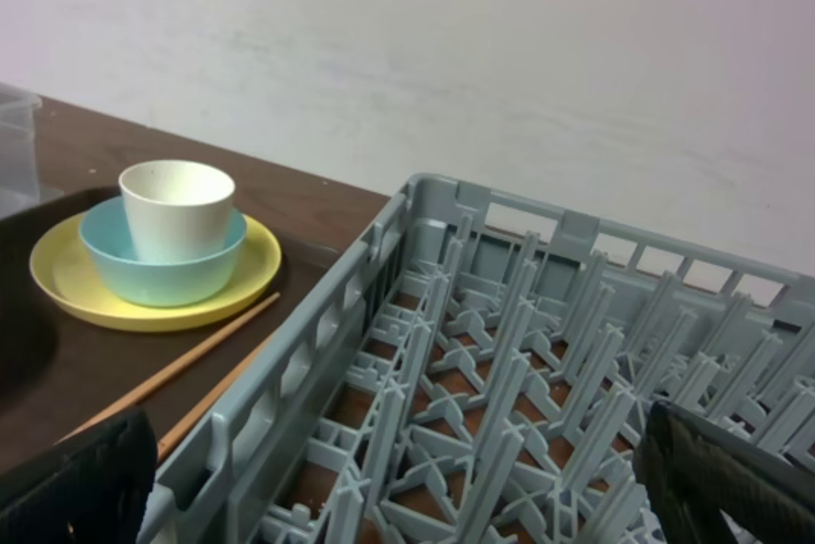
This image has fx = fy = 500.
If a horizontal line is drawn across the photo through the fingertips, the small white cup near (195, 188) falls above it.
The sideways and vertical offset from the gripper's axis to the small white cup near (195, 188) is 148mm left and 29mm down.
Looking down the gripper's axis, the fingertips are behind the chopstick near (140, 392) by 164mm.
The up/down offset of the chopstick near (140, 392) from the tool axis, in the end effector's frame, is 119mm down.
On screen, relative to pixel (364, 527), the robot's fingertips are higher.
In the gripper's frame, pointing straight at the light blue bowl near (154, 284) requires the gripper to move down.
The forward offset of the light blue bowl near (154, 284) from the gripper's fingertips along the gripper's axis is 236mm.
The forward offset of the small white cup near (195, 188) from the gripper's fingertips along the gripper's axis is 292mm.
